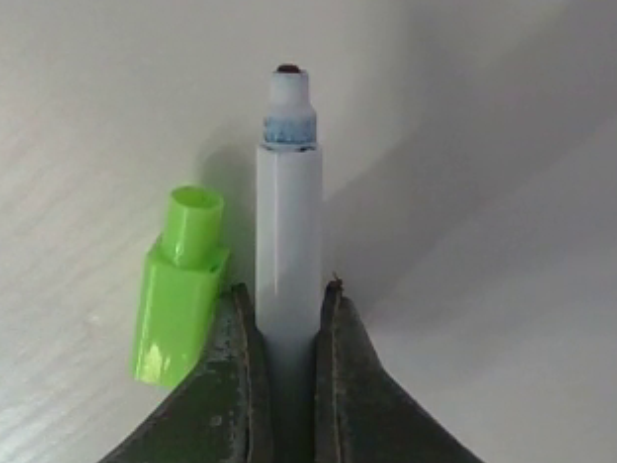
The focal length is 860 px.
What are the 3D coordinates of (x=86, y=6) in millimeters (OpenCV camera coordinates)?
(-35, -35, 132)

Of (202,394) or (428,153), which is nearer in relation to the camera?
(202,394)

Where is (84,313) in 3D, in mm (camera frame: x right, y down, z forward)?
(-41, 15, 158)

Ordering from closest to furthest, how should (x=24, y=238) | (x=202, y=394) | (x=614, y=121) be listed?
(x=202, y=394), (x=614, y=121), (x=24, y=238)

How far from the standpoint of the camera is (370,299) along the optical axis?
0.149 metres

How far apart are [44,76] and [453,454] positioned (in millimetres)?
92

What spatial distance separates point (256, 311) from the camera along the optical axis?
0.434 feet

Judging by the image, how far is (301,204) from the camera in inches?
4.52

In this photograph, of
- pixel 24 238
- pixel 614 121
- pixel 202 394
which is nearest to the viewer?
pixel 202 394

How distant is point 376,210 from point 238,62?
33 mm

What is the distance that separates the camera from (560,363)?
15.0 centimetres

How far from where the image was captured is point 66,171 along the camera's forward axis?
14.5 cm

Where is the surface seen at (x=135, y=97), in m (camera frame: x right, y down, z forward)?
(-0.028, -0.022, 0.138)

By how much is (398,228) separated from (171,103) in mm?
43

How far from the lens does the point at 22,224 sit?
151 mm

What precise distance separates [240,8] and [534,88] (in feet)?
0.153

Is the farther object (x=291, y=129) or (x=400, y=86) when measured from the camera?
(x=400, y=86)

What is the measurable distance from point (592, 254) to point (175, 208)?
6.8cm

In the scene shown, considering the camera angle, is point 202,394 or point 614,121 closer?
point 202,394

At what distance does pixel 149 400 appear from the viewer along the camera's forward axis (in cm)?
16.4

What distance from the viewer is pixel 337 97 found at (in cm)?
13.4

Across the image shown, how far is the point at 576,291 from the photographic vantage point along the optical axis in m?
0.144

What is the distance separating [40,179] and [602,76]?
0.306 feet
